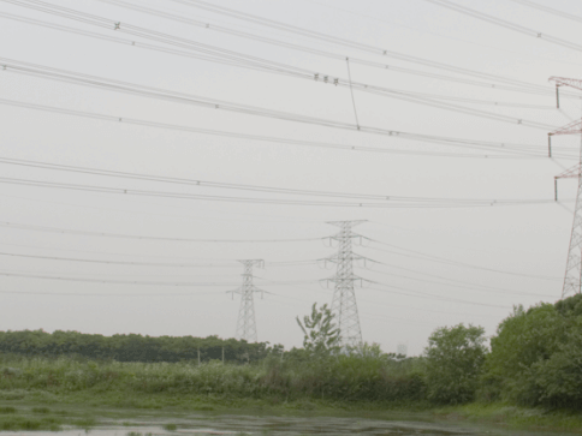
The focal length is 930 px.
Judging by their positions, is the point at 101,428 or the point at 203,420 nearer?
the point at 101,428

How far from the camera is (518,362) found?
6097 cm

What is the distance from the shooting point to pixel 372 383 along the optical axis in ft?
237

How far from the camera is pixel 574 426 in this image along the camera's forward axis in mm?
55122

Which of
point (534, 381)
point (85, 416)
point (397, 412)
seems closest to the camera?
point (85, 416)

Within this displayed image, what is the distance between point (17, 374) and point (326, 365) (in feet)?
73.5

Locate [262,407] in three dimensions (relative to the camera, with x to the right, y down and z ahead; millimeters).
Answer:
(-2006, 13299, 66591)

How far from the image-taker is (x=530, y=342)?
60.2 meters

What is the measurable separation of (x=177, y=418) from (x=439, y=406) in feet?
93.5

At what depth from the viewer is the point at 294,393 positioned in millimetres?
69473

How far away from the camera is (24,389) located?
2419 inches

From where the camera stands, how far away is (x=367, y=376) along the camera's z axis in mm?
71942

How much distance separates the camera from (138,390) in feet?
212

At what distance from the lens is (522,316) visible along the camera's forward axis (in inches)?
2597

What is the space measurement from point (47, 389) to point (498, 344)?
31.0 metres

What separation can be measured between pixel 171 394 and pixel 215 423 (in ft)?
67.2

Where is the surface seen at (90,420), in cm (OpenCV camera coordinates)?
(-862, 869, 4060)

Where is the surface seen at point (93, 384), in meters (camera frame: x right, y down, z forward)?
(-13.40, 11.24, 63.70)

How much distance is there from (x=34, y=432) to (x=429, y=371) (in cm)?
4543

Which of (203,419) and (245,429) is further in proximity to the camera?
(203,419)

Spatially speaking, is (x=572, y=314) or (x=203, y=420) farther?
(x=572, y=314)

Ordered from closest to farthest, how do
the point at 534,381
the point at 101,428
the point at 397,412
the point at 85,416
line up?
the point at 101,428, the point at 85,416, the point at 534,381, the point at 397,412

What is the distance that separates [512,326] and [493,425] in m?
10.4
